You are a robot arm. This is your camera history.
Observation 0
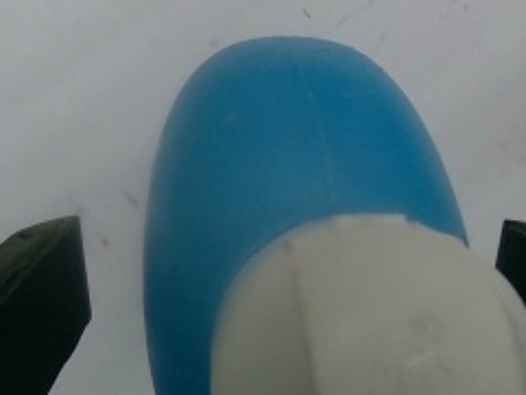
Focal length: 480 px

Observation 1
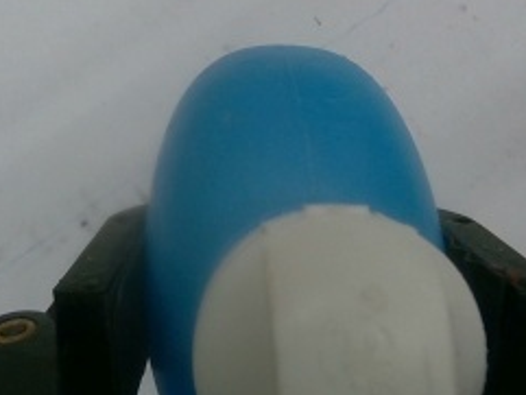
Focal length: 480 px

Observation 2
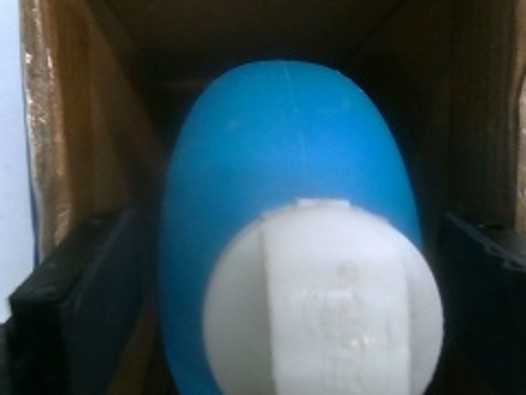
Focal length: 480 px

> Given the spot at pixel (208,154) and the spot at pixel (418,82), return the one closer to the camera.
the spot at pixel (208,154)
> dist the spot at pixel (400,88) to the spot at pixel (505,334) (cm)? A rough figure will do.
around 9 centimetres
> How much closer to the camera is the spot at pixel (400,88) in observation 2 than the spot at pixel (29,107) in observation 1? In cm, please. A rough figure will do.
9 centimetres
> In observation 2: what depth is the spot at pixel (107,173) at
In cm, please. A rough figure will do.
around 12 centimetres
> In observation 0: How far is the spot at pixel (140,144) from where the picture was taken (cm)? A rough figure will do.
around 23 centimetres
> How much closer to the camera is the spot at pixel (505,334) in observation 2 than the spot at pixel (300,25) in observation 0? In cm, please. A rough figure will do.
16 centimetres
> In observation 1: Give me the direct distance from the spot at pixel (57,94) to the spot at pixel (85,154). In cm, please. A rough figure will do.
around 3 centimetres
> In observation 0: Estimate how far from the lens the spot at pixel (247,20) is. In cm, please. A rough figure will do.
around 23 centimetres
